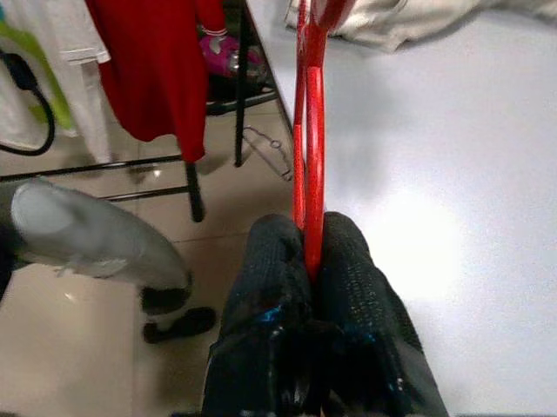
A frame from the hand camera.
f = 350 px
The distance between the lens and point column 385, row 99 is 374 mm.
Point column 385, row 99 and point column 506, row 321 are 239 mm apart.
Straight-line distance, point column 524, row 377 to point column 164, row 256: 459 mm.
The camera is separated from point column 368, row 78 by 392 mm.
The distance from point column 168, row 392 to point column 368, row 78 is 804 mm.
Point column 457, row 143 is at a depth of 346 mm.
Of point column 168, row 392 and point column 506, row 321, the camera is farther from point column 168, row 392.
